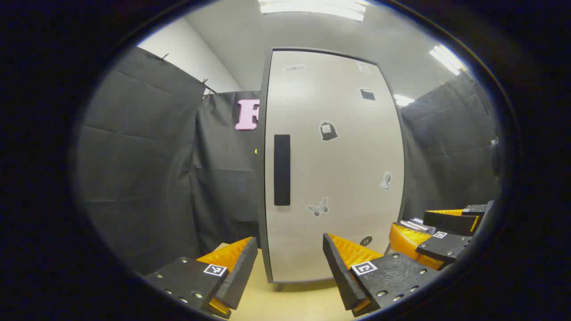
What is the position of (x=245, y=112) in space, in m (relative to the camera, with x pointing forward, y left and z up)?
(1.051, 0.318, 0.451)

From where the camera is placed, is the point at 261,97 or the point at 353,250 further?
the point at 261,97

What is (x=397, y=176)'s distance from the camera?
287 mm

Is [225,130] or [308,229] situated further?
[225,130]

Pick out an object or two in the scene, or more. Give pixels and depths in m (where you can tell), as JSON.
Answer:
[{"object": "pale wooden table", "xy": [294, 303]}, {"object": "cabinet door", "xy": [332, 169], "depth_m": 0.291}]

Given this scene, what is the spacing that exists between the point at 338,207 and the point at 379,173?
0.138 meters

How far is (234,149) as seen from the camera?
95.5 centimetres

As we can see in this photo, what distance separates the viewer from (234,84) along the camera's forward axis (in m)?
2.221

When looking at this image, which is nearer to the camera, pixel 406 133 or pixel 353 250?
pixel 353 250

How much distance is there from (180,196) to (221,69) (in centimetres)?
225.4

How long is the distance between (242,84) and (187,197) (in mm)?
2772

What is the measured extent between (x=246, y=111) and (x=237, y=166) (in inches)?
20.51

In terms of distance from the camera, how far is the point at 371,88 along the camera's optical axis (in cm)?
30.5

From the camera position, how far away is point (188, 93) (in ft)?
2.711

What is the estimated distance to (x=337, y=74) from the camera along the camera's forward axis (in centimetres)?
30.9

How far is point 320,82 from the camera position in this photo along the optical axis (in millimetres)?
304

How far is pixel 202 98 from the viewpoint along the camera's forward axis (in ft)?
3.303

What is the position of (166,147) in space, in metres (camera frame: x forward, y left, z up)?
(0.664, 0.746, 0.105)
